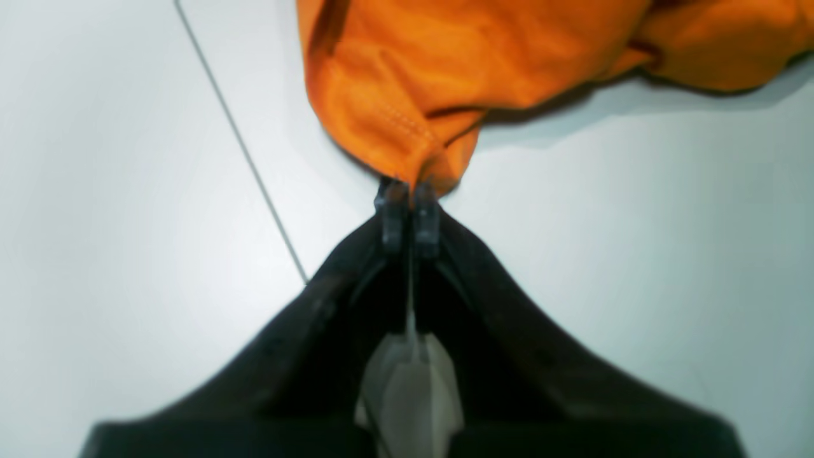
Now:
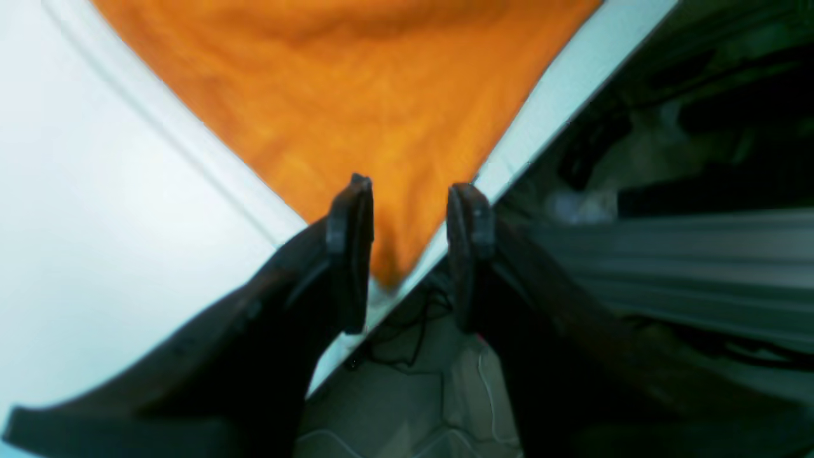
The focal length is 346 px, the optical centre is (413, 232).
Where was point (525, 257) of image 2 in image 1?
on the gripper
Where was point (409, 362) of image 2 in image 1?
out of view
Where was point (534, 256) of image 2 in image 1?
on the gripper
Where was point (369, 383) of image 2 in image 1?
out of view
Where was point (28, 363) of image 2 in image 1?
out of view
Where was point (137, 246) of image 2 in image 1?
out of view
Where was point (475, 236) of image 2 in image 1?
on the gripper
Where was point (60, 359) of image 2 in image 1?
out of view
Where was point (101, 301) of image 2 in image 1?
out of view
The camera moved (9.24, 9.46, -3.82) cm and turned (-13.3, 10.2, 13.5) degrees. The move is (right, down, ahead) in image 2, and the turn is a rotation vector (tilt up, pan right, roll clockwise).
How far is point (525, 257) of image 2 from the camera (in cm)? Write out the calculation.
In image 1: it moves with the camera, so can't triangulate
Depth by eye ≈ 7.8 cm
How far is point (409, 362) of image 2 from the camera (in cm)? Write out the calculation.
In image 1: out of view, so can't triangulate
Depth by eye ≈ 93.0 cm
